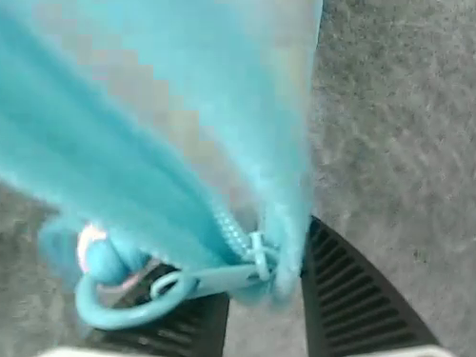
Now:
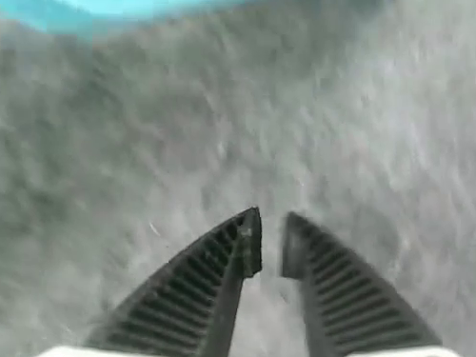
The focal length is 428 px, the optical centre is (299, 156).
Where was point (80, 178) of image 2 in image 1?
[23, 216]
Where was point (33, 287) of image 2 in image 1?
[1, 324]
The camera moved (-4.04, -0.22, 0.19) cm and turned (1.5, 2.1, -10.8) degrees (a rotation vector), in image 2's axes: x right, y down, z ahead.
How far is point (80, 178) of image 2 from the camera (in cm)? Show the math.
Same point in image 1: (23, 216)
Lens distortion: small
Without the rotation = (23, 216) rotated by (-1.5, -2.1, 10.8) degrees = (-8, 173)
Parallax in x = -8 - 80 = -88 px
Pixels from centre = -8 - 299 = -307 px
Depth = (focal length * move right - pixels from centre * move ahead) / parallax = (428 * (-4.04) - (-307) * 0.19) / (-88) = (-1729.12 - (-58.33)) / (-88) = -1670.79 / (-88) = 19.0 cm
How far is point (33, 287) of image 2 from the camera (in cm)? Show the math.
Same point in image 1: (1, 324)
Lens distortion: small
Without the rotation = (1, 324) rotated by (-1.5, -2.1, 10.8) degrees = (-54, 279)
Parallax in x = -54 - 33 = -87 px
Pixels from centre = -54 - 299 = -353 px
Depth = (focal length * move right - pixels from centre * move ahead) / parallax = (428 * (-4.04) - (-353) * 0.19) / (-87) = (-1729.12 - (-67.07)) / (-87) = -1662.05 / (-87) = 19.1 cm
